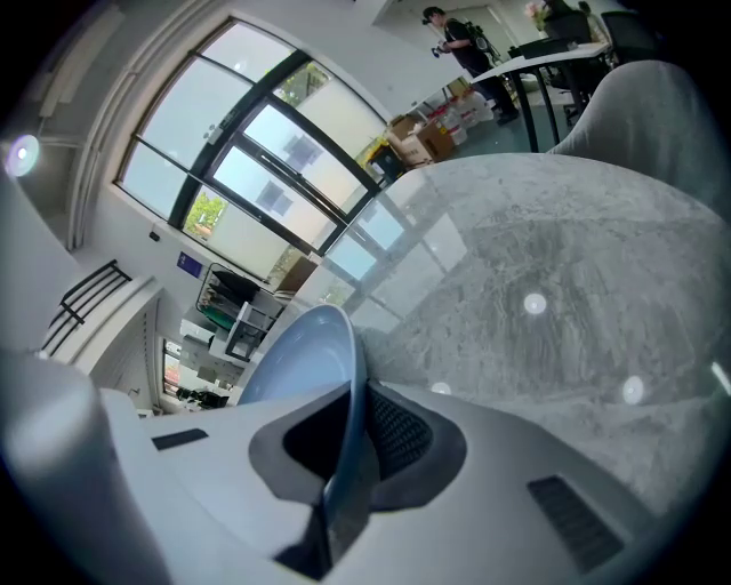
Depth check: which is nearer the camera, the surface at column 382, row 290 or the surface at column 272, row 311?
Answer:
surface at column 382, row 290
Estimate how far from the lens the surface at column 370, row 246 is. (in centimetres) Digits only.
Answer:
25.5
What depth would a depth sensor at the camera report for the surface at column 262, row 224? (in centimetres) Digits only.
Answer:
241.6
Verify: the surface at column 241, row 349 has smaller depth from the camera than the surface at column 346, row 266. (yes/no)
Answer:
no
